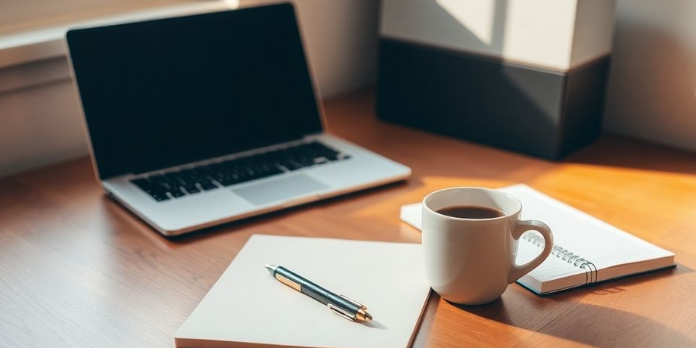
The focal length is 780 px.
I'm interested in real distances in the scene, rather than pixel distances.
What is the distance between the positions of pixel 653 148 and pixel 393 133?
0.42 m

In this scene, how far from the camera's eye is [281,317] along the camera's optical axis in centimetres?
72

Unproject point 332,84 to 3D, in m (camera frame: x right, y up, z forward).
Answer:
(-0.03, 0.17, 1.50)

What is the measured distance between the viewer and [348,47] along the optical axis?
1.51 meters

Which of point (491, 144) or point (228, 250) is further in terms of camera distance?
point (491, 144)

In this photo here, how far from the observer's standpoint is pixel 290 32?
119cm

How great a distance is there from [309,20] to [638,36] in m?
0.57

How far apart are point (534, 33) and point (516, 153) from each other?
0.61 ft

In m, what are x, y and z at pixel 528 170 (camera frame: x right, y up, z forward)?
(0.26, 0.00, 1.14)

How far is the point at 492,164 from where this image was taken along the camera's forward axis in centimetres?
116

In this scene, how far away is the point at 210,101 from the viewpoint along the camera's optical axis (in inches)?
44.0

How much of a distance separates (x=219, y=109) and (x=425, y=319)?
1.70 feet

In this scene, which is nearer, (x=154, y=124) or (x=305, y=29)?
(x=154, y=124)

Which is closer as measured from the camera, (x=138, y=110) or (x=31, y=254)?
(x=31, y=254)

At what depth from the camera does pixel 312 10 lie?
1.43 metres

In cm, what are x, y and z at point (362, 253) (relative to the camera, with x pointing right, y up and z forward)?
(2, -9, 85)

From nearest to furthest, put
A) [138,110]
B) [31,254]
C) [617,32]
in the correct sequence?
1. [31,254]
2. [138,110]
3. [617,32]

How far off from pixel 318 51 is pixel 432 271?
0.79 metres

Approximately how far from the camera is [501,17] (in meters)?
1.17

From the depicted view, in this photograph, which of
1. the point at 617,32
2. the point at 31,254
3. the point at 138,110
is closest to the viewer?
the point at 31,254

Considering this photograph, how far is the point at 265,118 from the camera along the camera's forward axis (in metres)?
1.16

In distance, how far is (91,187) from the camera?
3.49 feet

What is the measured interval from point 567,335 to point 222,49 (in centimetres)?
65
